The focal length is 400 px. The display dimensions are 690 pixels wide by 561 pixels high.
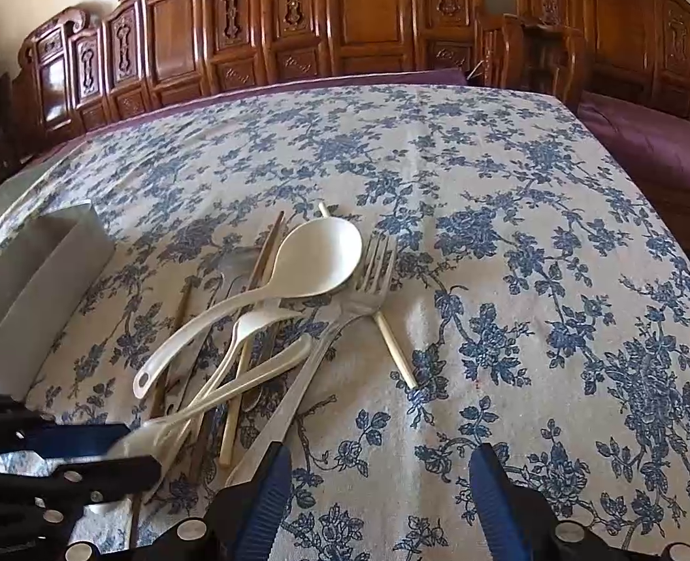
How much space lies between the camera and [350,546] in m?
0.143

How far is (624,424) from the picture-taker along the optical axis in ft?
0.535

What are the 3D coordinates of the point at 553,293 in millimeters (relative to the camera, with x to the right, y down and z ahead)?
(135, 4, 239)

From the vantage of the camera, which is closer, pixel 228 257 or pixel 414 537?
pixel 414 537

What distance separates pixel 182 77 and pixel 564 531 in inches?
63.24

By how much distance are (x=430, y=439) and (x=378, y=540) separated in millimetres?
54

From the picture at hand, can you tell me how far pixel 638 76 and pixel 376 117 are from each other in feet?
3.651

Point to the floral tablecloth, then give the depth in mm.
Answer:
(513, 318), 226 mm

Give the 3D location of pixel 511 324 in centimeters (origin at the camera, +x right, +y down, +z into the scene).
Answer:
(9.7, 2.4, 22.2)

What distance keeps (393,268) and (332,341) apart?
0.072 metres

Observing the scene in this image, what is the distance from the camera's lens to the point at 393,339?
22.0 cm

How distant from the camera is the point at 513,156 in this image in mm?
395

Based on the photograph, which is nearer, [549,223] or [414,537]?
[414,537]

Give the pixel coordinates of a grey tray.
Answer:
[23, 299]

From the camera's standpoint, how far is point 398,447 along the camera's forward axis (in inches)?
6.90

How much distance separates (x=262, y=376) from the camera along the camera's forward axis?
0.208m

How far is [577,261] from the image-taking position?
0.260m

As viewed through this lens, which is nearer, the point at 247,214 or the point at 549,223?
the point at 549,223

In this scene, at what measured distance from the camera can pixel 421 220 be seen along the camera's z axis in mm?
309
